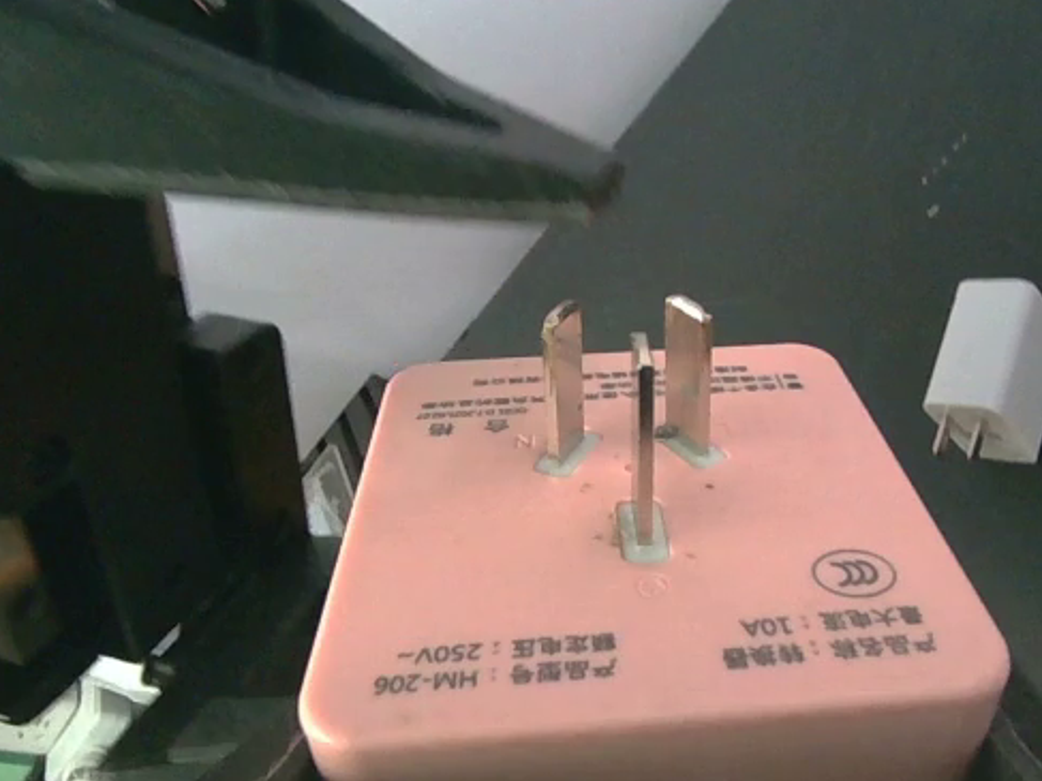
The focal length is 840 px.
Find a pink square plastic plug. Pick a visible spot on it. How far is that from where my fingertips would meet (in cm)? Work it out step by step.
Where the fingertips would meet: at (653, 711), depth ≈ 9.6 cm
Pink square plastic plug: at (660, 613), depth ≈ 7.4 cm
Ahead = object depth − fingertip depth = 7.4 − 9.6 = -2.2 cm
Right of the fingertips ≈ 0.0 cm
Down from the fingertips ≈ -1.6 cm
Straight-line distance = √(ahead² + right² + down²) = √((-2.2)² + 0.0² + (-1.6)²) = 2.7 cm
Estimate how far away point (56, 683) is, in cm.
14.2
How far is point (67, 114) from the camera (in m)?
0.086
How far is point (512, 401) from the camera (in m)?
0.100
